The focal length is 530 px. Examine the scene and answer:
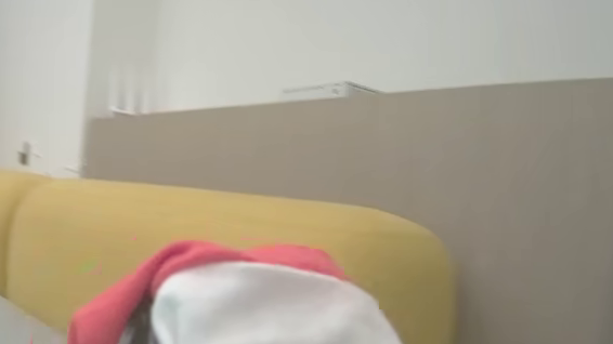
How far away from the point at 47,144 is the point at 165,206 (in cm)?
121.5

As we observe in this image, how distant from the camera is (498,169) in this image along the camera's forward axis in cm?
88.3

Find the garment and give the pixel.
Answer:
(259, 326)

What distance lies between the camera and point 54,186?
1329 millimetres

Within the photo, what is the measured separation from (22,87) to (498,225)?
2.001 metres

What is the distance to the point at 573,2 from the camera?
1.152 metres

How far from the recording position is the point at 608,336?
2.570ft

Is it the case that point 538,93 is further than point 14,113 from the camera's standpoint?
No

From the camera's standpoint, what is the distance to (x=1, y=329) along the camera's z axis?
2.907 ft

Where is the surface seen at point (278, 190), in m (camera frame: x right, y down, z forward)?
(-0.058, 0.039, 1.146)

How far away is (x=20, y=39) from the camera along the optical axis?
219.7 centimetres

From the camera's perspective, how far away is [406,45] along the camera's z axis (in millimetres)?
1353

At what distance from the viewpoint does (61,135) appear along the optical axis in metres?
1.846

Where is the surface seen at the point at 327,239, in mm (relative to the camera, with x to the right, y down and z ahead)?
(27, 90, 724)

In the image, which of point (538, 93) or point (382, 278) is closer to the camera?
point (382, 278)

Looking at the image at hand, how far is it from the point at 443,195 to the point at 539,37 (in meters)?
0.438

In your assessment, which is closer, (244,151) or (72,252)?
(72,252)

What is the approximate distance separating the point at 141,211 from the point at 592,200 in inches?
28.06
